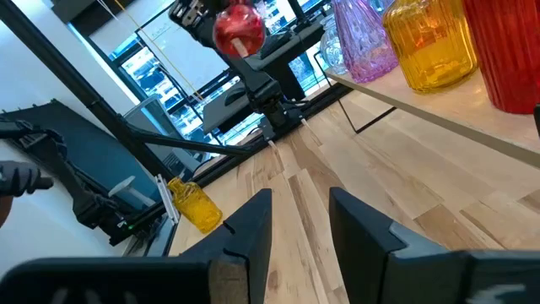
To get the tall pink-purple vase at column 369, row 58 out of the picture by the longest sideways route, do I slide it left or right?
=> left
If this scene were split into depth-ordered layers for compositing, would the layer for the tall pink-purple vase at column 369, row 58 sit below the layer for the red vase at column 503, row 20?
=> yes
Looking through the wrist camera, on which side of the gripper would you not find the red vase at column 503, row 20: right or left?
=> left
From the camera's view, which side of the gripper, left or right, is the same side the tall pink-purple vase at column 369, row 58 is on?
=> right
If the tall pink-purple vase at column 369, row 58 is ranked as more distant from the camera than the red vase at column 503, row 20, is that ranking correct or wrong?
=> correct
